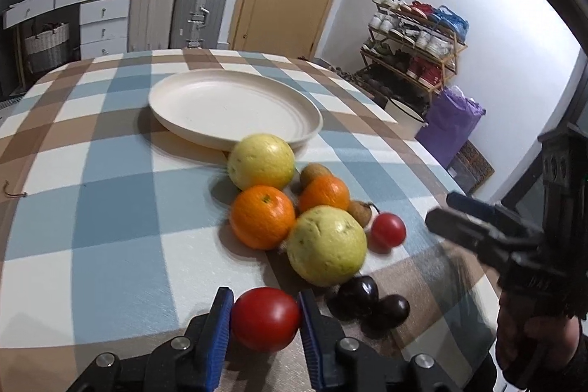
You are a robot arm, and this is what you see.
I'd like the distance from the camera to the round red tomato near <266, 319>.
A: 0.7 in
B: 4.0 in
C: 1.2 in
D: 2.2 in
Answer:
B
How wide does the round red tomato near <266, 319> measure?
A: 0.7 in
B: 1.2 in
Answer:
B
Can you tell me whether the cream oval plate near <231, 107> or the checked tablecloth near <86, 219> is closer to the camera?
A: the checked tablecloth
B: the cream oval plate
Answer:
A
